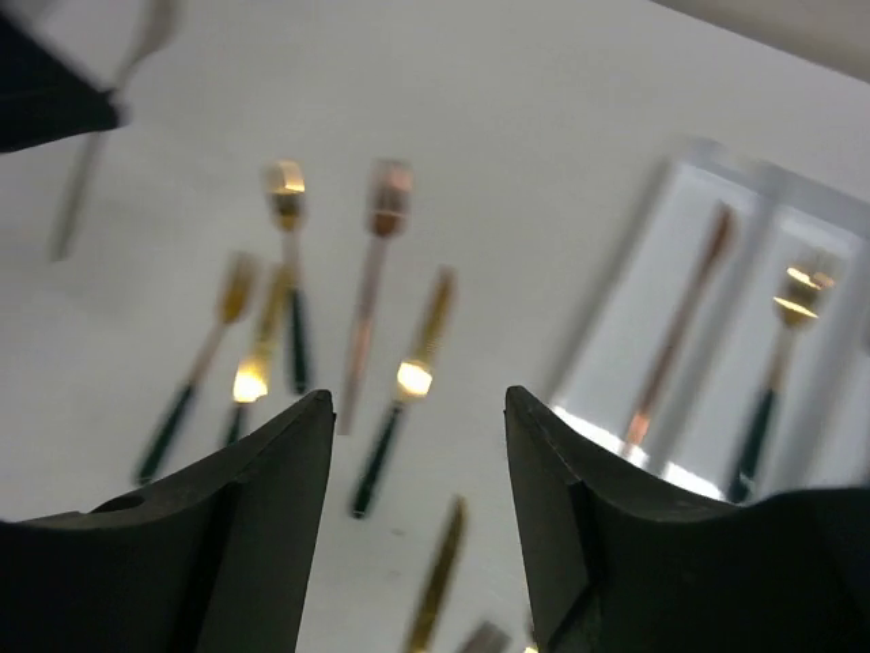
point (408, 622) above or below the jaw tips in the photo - below
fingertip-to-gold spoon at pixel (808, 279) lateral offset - right by 0.277m
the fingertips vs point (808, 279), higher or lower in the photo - lower
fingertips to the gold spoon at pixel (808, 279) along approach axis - 0.196m
